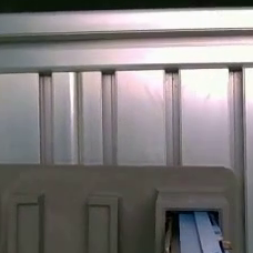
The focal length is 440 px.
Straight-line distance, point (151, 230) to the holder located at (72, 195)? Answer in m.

0.052

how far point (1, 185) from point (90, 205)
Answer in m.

0.056

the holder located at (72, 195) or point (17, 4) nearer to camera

holder located at (72, 195)

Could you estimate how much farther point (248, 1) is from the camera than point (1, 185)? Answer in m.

0.774

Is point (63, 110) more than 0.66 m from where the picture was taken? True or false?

False.

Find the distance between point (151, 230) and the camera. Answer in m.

0.262

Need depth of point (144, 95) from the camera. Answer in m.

0.273

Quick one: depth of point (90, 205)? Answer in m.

0.264

